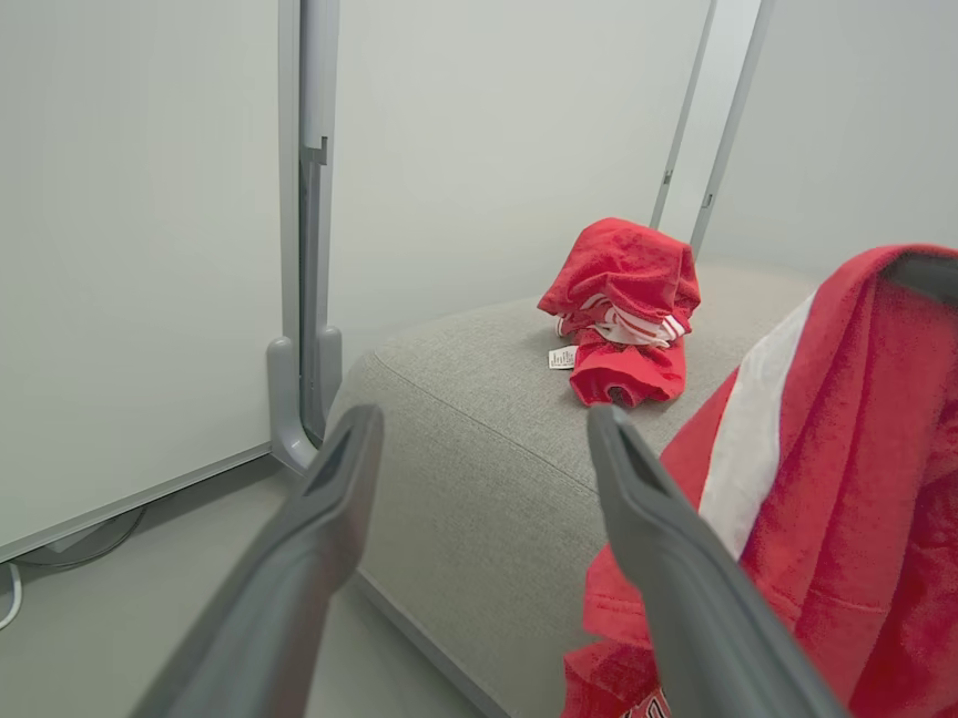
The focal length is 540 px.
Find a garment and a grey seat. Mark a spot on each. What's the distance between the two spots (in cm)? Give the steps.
Garment: at (619, 300), depth ≈ 44.9 cm
Grey seat: at (486, 530), depth ≈ 41.0 cm
Gap in the image plane ≈ 21.0 cm
Depth gap = 44.9 - 41.0 = 3.9 cm
Distance = √(gap in the image plane² + depth gap²) = √(21.0² + 3.9²) = 21.4 cm
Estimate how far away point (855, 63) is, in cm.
110.0
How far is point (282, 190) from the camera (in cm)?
65.6
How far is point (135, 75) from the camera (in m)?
0.49
